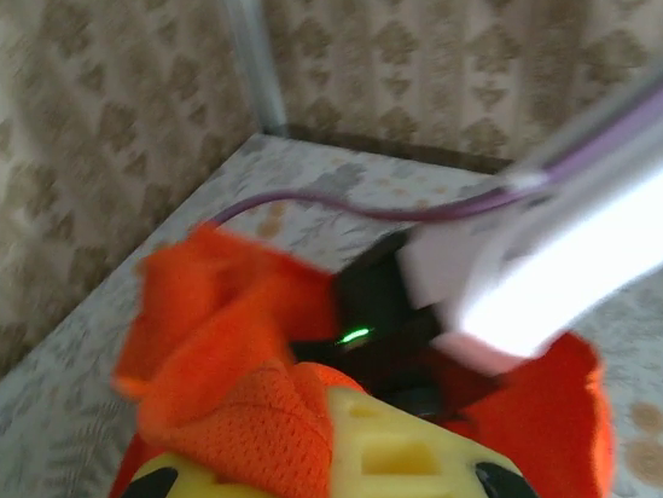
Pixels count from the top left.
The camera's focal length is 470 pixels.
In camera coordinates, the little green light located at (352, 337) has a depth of 0.22 m.
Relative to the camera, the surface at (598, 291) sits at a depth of 0.18 m.
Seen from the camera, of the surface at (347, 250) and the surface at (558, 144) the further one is the surface at (347, 250).
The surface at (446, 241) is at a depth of 0.20 m.
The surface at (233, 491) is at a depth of 0.06 m.
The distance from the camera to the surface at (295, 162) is 0.78 m.
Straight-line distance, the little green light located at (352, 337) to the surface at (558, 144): 0.12 m.
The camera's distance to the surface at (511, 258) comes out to 0.18 m.
